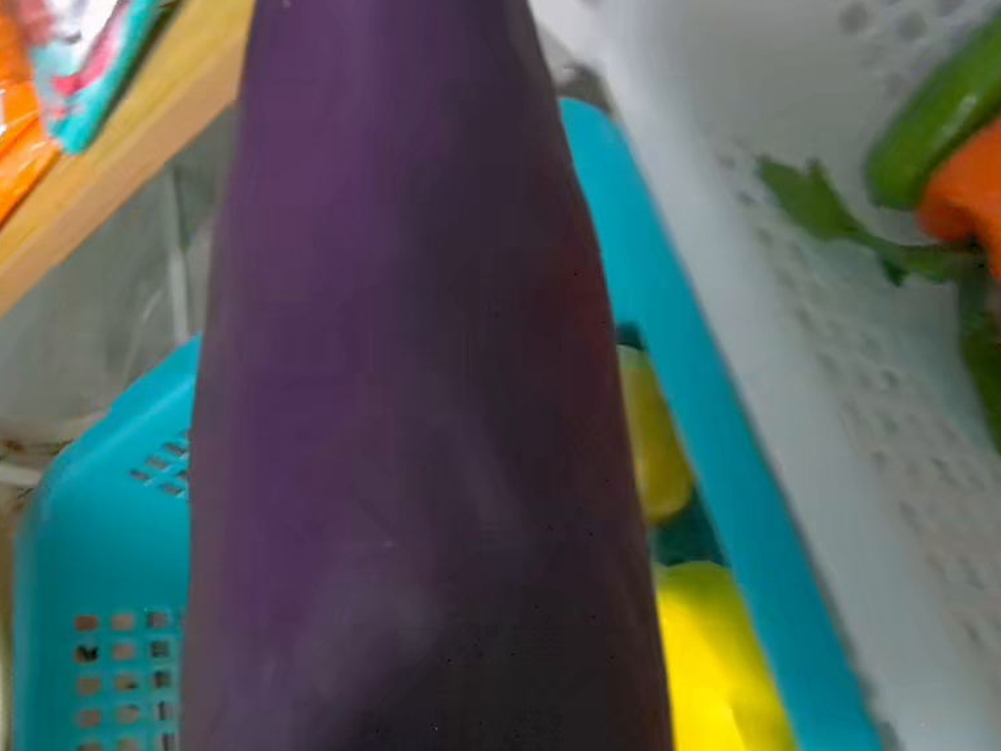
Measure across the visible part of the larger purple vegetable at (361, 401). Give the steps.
Physical span ≈ 3.9 cm
Opposite edges: (198, 407), (619, 392)
Span in the image = √((619 - 198)² + (407 - 392)²) = 421 px
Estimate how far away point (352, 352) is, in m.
0.077
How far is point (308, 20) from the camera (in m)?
0.090
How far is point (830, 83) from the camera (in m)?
0.227
